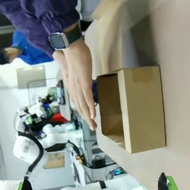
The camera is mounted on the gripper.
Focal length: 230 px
[INFO] the box at (141, 108) distance to camera: 489 millimetres
[INFO] the spot at (112, 83) vs the spot at (169, 91) farther: The spot at (112, 83)
[INFO] farther from camera (the spot at (129, 105) vs the spot at (128, 159)): The spot at (128, 159)
